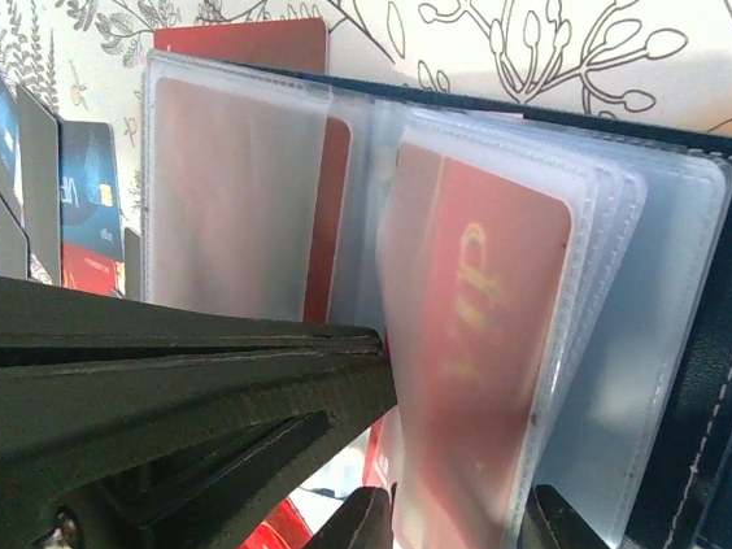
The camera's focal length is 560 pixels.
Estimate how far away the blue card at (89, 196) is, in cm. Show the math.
Physical size ≈ 5.3 cm
Edge pixels: (84, 122), (93, 250)
Size in pixels = sqrt((93 - 84)^2 + (250 - 122)^2) = 128 px
Distance = focal length * physical size / size in pixels = 560 * 5.3 / 128 = 23.2 cm
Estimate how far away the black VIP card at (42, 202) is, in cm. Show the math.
Physical size ≈ 8.6 cm
Edge pixels: (36, 98), (47, 271)
Size in pixels = sqrt((47 - 36)^2 + (271 - 98)^2) = 173 px
Distance = focal length * physical size / size in pixels = 560 * 8.6 / 173 = 27.8 cm
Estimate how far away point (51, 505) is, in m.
0.081
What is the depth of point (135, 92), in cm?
19.0
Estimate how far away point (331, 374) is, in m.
0.107
